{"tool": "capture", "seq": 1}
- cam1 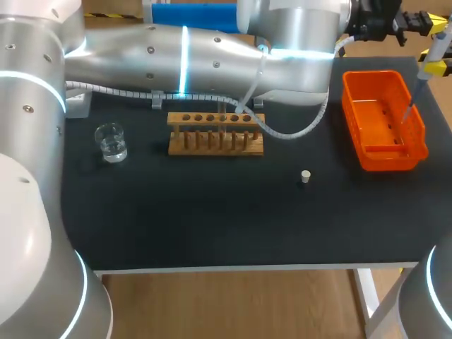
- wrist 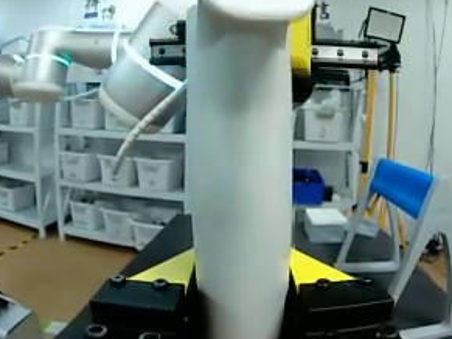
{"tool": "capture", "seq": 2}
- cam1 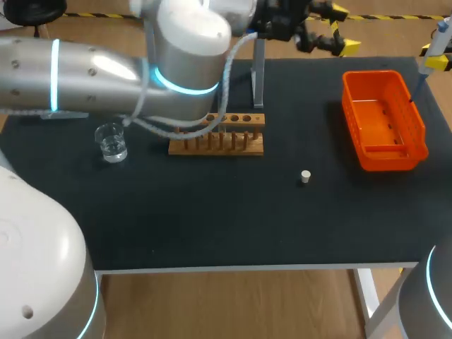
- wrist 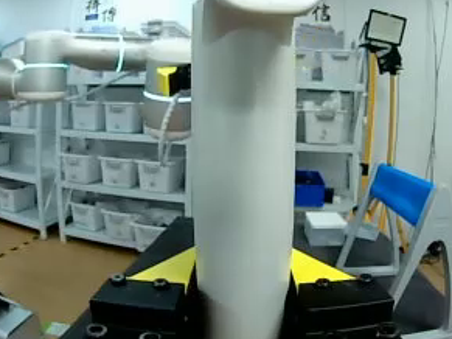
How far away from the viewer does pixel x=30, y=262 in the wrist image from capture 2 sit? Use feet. 6.9 ft from the camera.
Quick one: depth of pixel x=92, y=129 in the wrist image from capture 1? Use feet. Looks like 8.0 ft.
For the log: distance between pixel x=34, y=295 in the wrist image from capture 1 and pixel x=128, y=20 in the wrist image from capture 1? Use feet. approx 8.0 ft
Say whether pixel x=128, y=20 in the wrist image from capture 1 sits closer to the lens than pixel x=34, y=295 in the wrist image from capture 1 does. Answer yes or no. No.
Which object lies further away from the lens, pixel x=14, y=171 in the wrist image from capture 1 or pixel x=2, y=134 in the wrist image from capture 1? Pixel x=2, y=134 in the wrist image from capture 1 is further.
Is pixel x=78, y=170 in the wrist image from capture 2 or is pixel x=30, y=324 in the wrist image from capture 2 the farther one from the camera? Pixel x=78, y=170 in the wrist image from capture 2 is further away.
